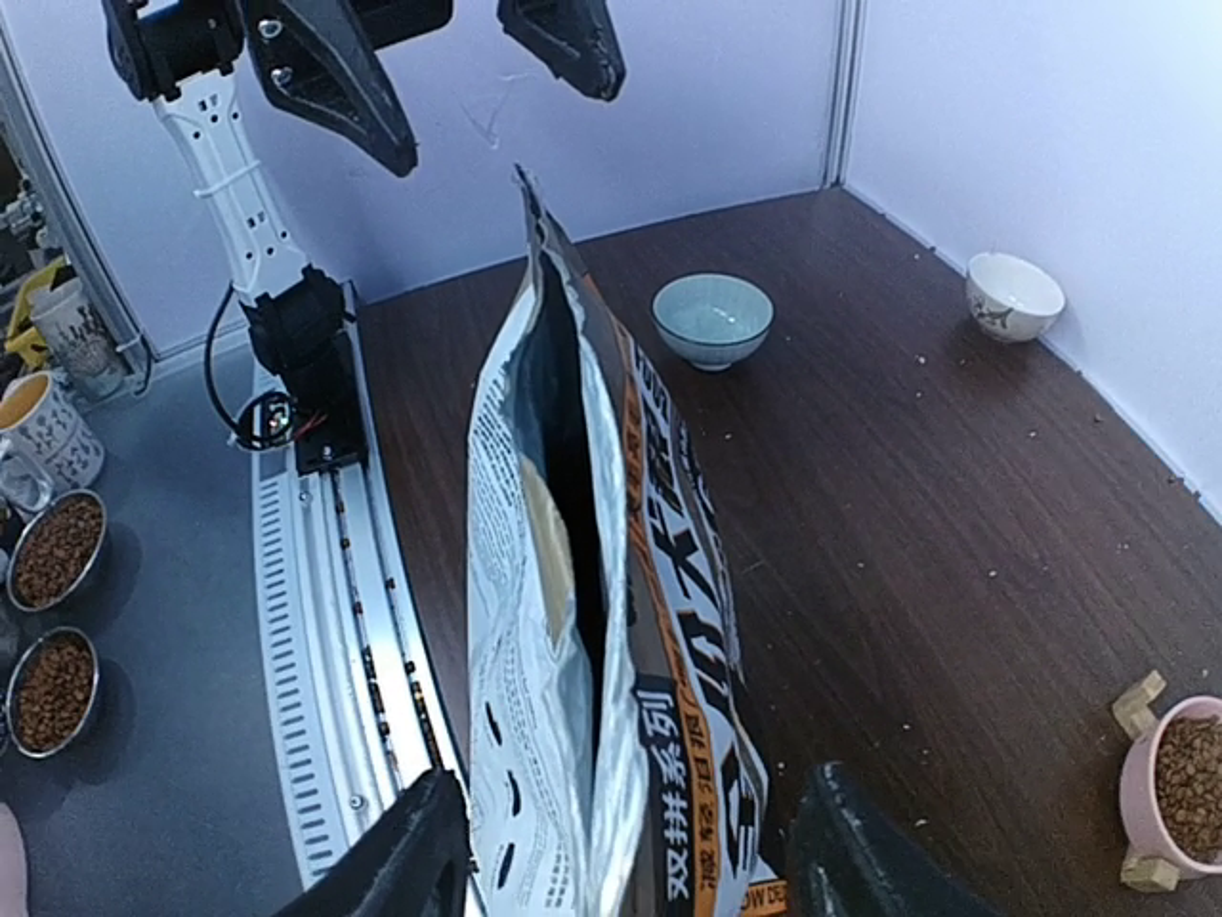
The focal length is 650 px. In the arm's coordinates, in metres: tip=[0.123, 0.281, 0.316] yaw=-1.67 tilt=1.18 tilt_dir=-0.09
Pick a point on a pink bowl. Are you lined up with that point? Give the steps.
Pink bowl: at (1138, 803)
Where the gripper would land if it went straight down: (637, 839)
Offset right in the picture ≈ 0.320 m
Offset up in the picture ≈ 0.007 m
Picture right, in the arm's axes = (cos(yaw), sin(yaw)) = (cos(-1.67), sin(-1.67)) = (-0.099, -0.995)
Picture up, in the arm's axes = (-sin(yaw), cos(yaw)) = (0.995, -0.099)
Move = offset right · picture right + offset up · picture up = 0.320 · (-0.099, -0.995) + 0.007 · (0.995, -0.099) = (-0.025, -0.319) m
Goal = tip + move = (0.123, 0.281) + (-0.025, -0.319) = (0.098, -0.038) m
Distance to move = √((-0.025)² + (-0.319)²) = 0.320 m
Lined up (within 0.02 m)? 0.320 ≥ 0.02, so no
